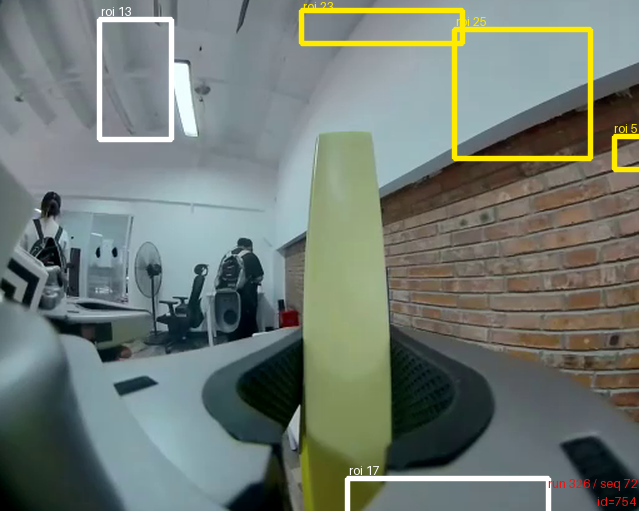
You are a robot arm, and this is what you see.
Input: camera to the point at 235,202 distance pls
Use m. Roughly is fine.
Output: 3.17
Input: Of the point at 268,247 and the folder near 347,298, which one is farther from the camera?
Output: point at 268,247
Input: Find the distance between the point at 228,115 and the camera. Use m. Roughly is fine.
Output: 2.15
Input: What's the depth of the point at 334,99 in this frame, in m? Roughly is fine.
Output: 1.29
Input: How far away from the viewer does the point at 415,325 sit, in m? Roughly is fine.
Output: 0.79
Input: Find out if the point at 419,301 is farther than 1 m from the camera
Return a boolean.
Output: False
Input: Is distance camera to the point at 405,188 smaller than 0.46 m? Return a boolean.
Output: False
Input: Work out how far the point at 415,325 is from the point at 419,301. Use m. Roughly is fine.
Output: 0.12
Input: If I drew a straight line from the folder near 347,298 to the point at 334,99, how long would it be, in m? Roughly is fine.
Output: 1.79
